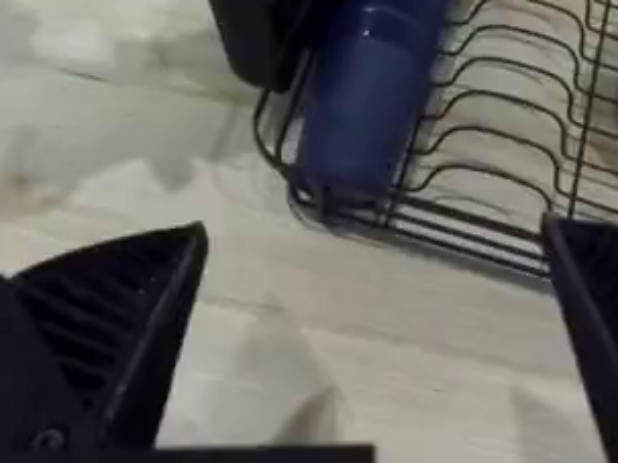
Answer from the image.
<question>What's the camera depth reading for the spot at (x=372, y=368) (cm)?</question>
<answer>44.2 cm.</answer>
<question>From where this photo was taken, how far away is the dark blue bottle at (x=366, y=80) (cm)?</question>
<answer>41.5 cm.</answer>
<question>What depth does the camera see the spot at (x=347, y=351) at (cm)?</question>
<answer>44.6 cm.</answer>
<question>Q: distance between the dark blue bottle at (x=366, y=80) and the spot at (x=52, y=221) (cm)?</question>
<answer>21.5 cm.</answer>
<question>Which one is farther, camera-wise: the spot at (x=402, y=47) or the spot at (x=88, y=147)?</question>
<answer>The spot at (x=88, y=147).</answer>
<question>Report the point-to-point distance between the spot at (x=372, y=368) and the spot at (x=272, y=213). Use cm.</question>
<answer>11.5 cm.</answer>
